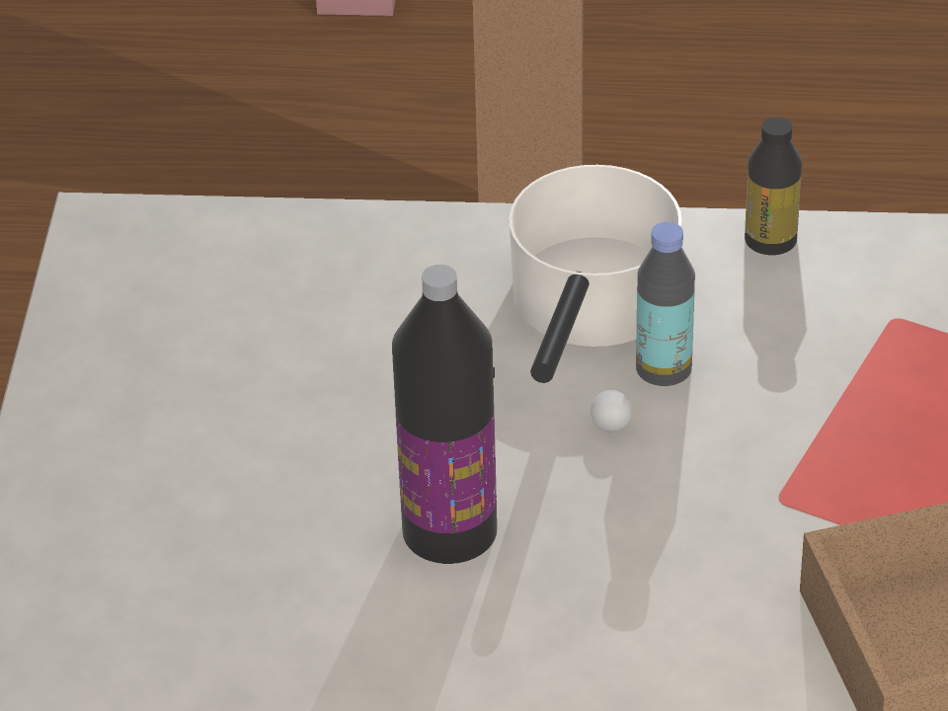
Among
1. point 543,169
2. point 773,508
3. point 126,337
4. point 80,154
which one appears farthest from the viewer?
point 80,154

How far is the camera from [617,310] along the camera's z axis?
2947mm

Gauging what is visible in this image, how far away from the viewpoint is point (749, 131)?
4.446 metres

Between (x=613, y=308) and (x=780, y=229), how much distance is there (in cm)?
21.9

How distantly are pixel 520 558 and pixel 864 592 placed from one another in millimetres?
314

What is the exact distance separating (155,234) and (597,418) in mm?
546

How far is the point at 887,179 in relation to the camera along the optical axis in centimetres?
435.7

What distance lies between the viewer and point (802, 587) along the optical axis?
2.716 metres

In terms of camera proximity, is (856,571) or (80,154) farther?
(80,154)

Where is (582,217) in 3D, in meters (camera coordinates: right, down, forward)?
(0.110, -0.140, 3.076)

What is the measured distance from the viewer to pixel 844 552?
2.692 meters

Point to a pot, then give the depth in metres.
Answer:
[583, 255], 3.073 metres

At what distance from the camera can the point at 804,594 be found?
271.5cm

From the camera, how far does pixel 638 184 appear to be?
3031mm

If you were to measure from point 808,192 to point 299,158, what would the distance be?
743 millimetres

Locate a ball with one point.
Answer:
(610, 411)

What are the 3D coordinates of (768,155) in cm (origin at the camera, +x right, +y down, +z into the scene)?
(29.3, -19.9, 299.9)

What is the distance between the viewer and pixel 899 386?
2.923m

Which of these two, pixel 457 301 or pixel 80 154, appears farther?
pixel 80 154
